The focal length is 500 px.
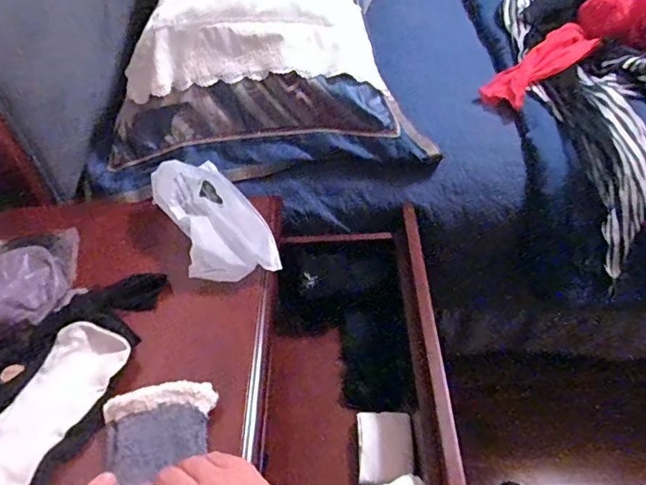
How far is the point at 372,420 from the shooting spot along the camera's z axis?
62.7cm

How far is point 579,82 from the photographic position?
30.65 inches

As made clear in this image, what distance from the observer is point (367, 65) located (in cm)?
77.9

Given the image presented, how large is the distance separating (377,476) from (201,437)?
22.4 centimetres

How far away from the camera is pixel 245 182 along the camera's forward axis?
0.76 metres

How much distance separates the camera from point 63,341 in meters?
0.55

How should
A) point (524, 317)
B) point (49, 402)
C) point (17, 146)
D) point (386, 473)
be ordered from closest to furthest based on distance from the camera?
point (49, 402) → point (386, 473) → point (17, 146) → point (524, 317)

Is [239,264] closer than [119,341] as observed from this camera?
No

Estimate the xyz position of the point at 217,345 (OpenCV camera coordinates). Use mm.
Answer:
(-119, 118, 586)

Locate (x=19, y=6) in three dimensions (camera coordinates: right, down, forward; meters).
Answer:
(-0.407, -0.318, 0.695)

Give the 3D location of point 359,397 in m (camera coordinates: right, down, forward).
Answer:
(0.050, 0.208, 0.679)

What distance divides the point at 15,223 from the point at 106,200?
0.12m

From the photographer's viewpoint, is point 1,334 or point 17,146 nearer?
point 1,334

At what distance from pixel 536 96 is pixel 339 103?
0.32m

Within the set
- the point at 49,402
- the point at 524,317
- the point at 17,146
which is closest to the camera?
the point at 49,402

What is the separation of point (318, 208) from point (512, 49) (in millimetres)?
459

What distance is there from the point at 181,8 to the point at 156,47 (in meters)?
0.07

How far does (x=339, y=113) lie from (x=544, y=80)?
0.34 metres

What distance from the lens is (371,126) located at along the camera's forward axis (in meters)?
0.73

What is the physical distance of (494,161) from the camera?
0.75m

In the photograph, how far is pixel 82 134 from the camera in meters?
0.79

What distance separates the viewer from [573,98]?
0.75m

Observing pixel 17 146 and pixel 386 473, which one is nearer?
pixel 386 473
